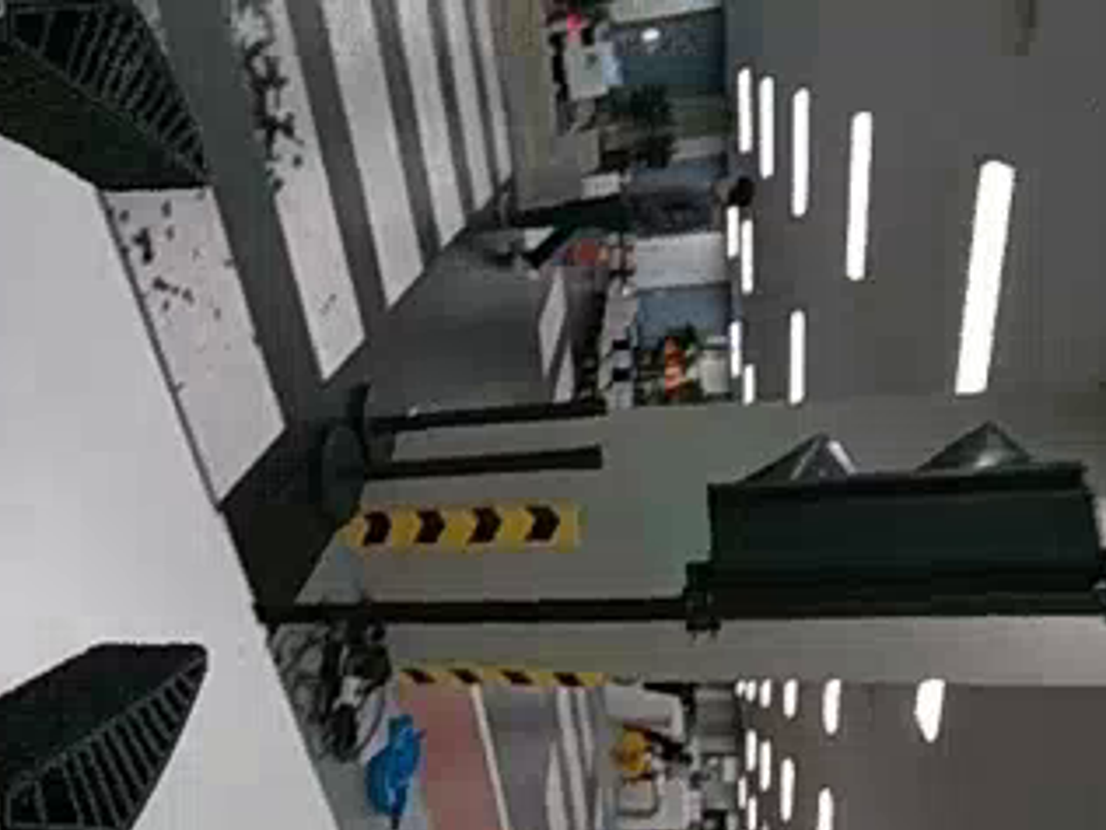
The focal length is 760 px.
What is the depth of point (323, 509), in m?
2.407
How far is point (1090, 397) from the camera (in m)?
2.592
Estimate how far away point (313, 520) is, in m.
2.366
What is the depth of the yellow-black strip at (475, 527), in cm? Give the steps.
Physical span ≈ 79.3 cm
Edge pixels: (344, 532), (578, 524)
Span in the image = √((578 − 344)² + (532 − 524)²) = 234 px
Depth = focal length × physical span / span in the image = 760 × 79.3 / 234 = 257.6 cm
